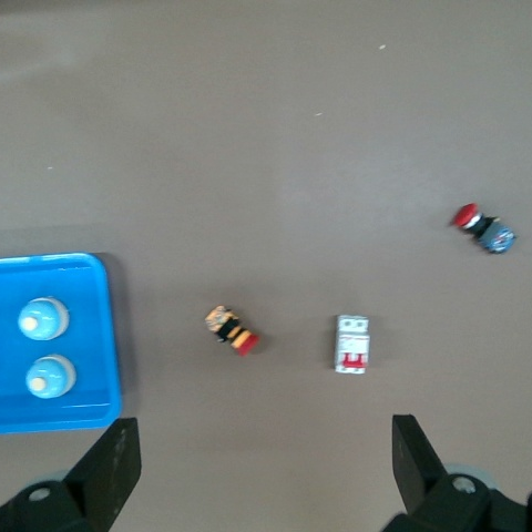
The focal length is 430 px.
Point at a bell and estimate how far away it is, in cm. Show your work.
Location: (43, 319)
Edge pixels: (43, 297), (43, 340)
Size in the image = 340 - 297 = 43 px
Real size ≈ 6.3 cm
Depth = focal length · real size / size in the image = 430 · 6.3 / 43 = 63.0 cm
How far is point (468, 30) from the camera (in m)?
0.589
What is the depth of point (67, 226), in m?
0.640
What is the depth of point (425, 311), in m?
0.626
